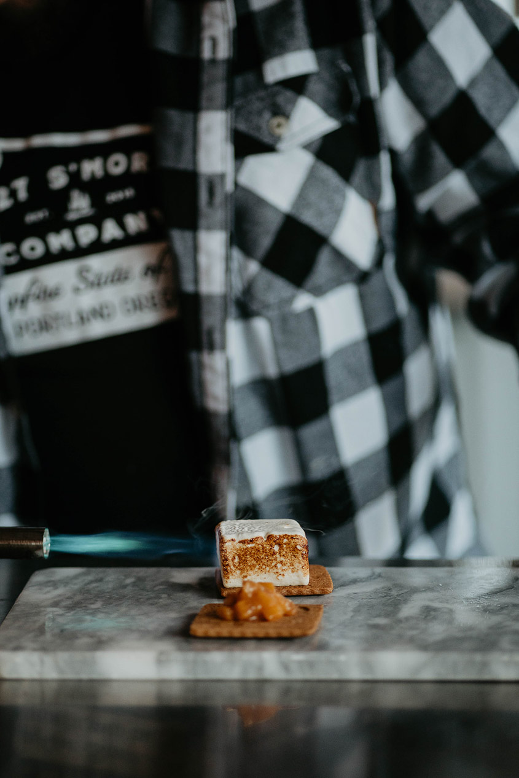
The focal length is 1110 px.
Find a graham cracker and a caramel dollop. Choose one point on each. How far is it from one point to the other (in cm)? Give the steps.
Graham cracker: at (256, 629), depth ≈ 49.8 cm
Caramel dollop: at (256, 605), depth ≈ 51.0 cm
Offset in the image plane ≈ 0.9 cm
Depth offset = 51.0 - 49.8 = 1.2 cm
Distance = sqrt(offset in the image plane^2 + depth offset^2) = sqrt(0.9^2 + 1.2^2) = 1.5 cm
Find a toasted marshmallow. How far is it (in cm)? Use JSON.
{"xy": [263, 552], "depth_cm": 54.0}
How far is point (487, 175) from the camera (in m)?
0.759
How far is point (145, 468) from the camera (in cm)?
75.7
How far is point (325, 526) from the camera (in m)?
0.768
